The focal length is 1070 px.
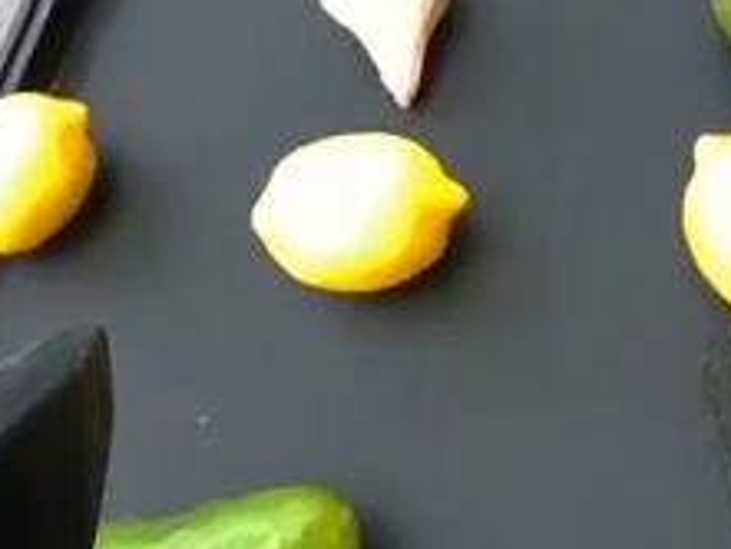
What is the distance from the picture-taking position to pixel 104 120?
0.450 metres

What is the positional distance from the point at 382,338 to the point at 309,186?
0.059m

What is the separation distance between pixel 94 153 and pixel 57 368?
0.345 meters

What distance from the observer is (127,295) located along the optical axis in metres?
0.413

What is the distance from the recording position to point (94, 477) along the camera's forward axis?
0.328 feet

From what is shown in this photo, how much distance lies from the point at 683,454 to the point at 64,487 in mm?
255

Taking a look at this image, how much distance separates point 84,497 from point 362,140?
261mm

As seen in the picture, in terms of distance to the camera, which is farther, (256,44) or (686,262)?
(256,44)

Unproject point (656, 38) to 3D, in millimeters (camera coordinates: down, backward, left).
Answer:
(-80, -363, -98)

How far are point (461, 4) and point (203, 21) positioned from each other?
0.115 m

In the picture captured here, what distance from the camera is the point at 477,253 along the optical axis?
36.2 centimetres

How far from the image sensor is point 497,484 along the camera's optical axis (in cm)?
33.5

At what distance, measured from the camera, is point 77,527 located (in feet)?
0.314

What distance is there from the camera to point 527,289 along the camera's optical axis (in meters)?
0.352

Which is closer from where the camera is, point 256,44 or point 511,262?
point 511,262

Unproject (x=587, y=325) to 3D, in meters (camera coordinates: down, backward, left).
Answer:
(0.016, -0.340, -0.069)

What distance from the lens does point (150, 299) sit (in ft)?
1.340

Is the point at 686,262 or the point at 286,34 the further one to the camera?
the point at 286,34

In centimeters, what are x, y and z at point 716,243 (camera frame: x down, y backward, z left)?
(-0.9, -29.3, -9.4)

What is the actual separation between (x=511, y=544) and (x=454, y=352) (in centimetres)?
6.3

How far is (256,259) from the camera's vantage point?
39.6 centimetres
